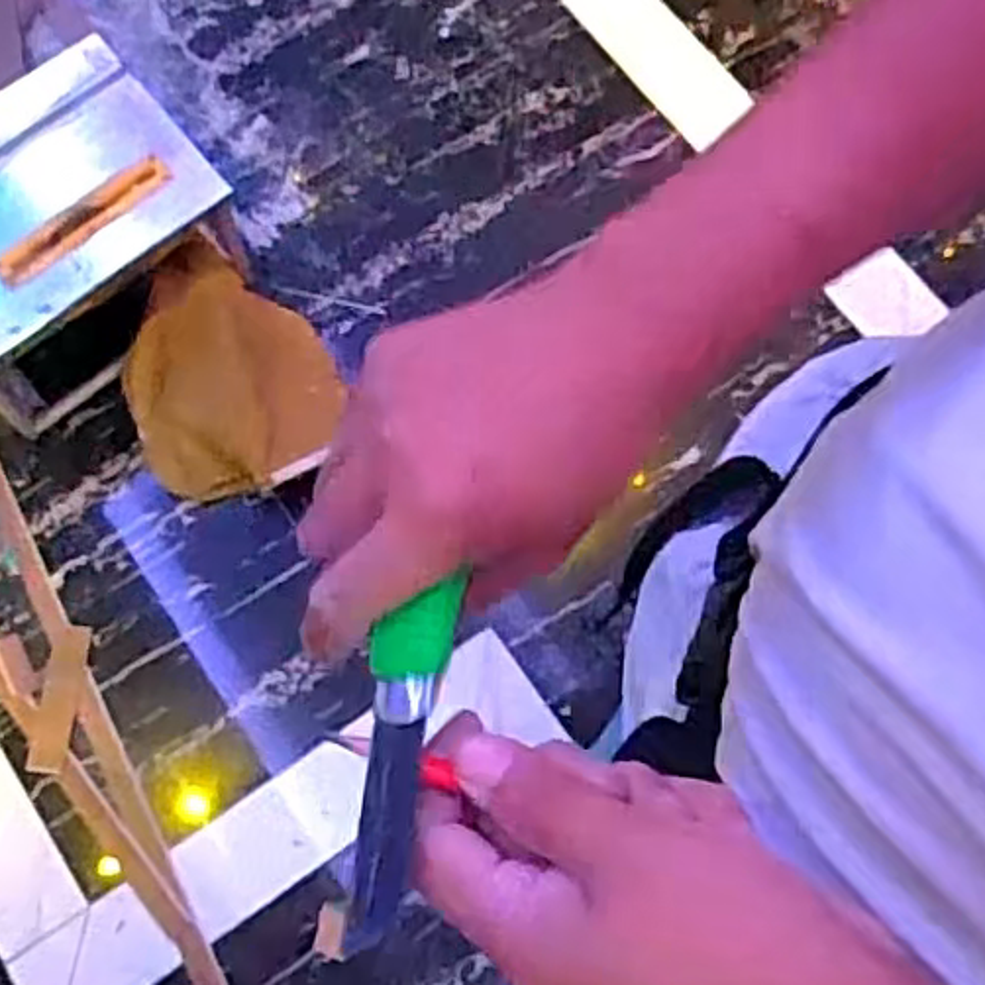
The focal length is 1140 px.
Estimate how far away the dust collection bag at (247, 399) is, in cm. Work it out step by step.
Edge pixels: (221, 267), (221, 499)
Real span ≈ 30.9 cm
Span in the image = 499 − 267 = 232 px
Depth = focal length × real span / span in the image = 1140 × 30.9 / 232 = 151.8 cm
